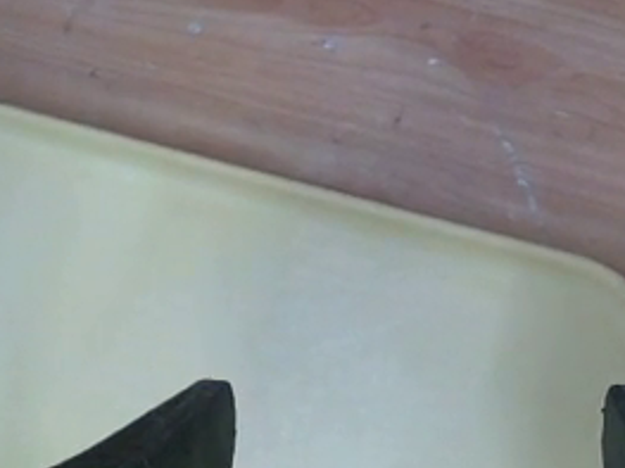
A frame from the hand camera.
Relative to the camera, the spot at 428,205 sits at a depth of 24.4 cm.
The camera depth at the spot at 557,424 is 22.7 cm.
Seen from the camera, the spot at 36,51 lies at a depth of 28.5 cm.
The spot at 300,314 has a depth from the camera of 25.2 cm.
From the lens, the spot at 86,293 is about 27.4 cm away.
The estimated depth of the spot at 345,96 from the camera is 25.3 cm.
The distance between the lens and the spot at 81,371 is 27.3 cm.
The 3D distance between the spot at 557,424 and the spot at 345,96 comes to 10.3 cm.
